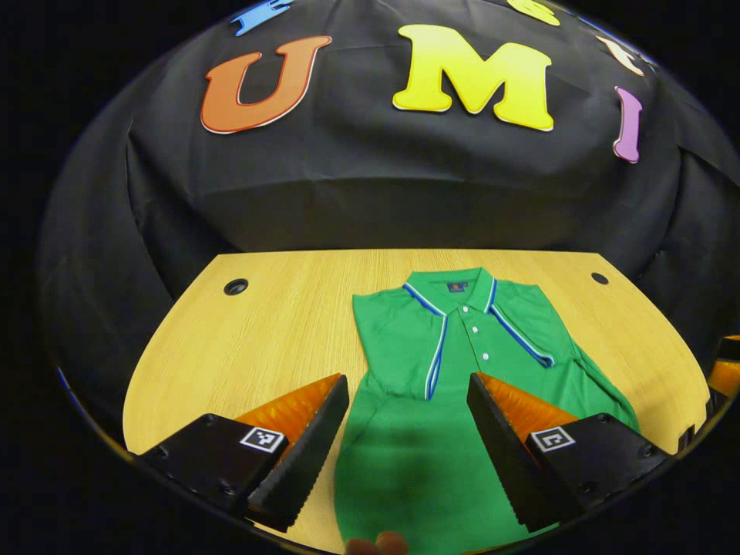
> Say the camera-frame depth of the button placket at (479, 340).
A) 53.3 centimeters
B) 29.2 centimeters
B)
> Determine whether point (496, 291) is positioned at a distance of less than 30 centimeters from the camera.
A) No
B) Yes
A)
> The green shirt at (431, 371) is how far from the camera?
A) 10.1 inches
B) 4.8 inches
A)
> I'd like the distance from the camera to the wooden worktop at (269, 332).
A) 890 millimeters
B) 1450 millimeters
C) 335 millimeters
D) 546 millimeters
C)
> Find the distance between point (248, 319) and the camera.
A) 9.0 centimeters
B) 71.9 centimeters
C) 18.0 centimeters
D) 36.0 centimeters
D)
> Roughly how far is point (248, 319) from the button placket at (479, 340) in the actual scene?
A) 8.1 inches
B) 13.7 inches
B)
